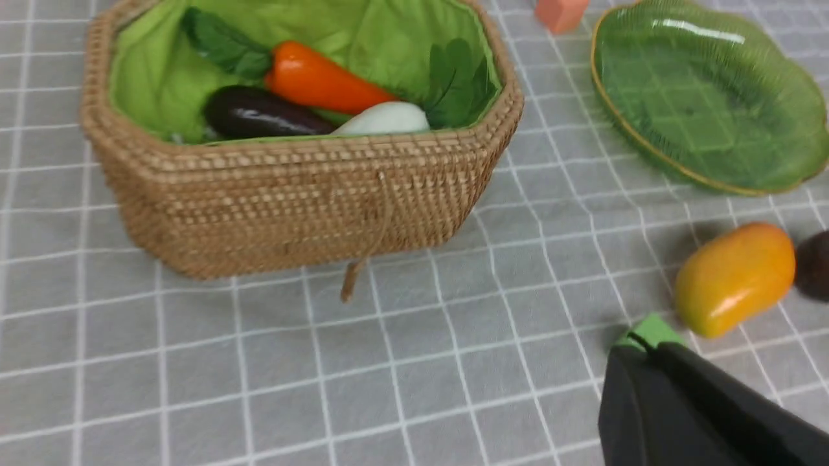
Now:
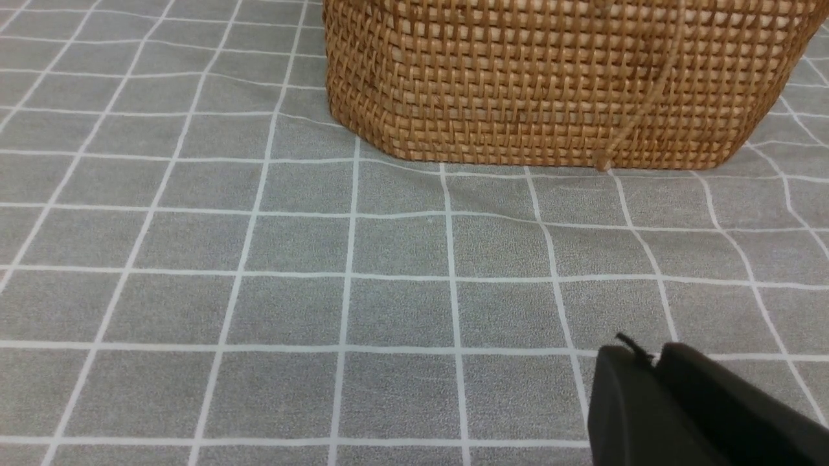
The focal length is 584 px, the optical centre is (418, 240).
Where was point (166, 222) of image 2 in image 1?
[6, 387]
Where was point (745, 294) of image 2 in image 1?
[450, 362]
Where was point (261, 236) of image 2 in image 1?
[89, 386]
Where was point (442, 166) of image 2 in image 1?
[233, 279]
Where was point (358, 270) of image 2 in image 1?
[171, 402]
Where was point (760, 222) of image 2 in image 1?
[469, 294]
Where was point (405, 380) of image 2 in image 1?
out of view
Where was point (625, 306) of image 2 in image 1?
[368, 392]
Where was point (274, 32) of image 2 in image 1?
[64, 137]
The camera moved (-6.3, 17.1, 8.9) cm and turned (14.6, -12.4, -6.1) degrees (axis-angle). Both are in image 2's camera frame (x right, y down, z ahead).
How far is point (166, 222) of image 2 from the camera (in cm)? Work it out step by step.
Same point in image 1: (6, 387)
Lens distortion: small
With the camera's turn undone = (6, 387) rotated by (-14.6, 12.4, 6.1) degrees = (127, 491)
Parallax in y = 491 - 222 = 269 px
Pixels from centre = 491 - 240 = 251 px
Depth = (focal length * move down - pixels from centre * move ahead) / parallax = (584 * 17.1 - 251 * 8.9) / 269 = (9986.4 - 2233.9) / 269 = 7752.5 / 269 = 28.8 cm
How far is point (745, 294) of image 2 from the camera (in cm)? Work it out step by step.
Same point in image 1: (450, 362)
Lens distortion: small
With the camera's turn undone = (450, 362) rotated by (-14.6, 12.4, 6.1) degrees = (566, 549)
Parallax in y = 549 - 294 = 255 px
Pixels from centre = 549 - 240 = 309 px
Depth = (focal length * move down - pixels from centre * move ahead) / parallax = (584 * 17.1 - 309 * 8.9) / 255 = (9986.4 - 2750.1) / 255 = 7236.3 / 255 = 28.4 cm
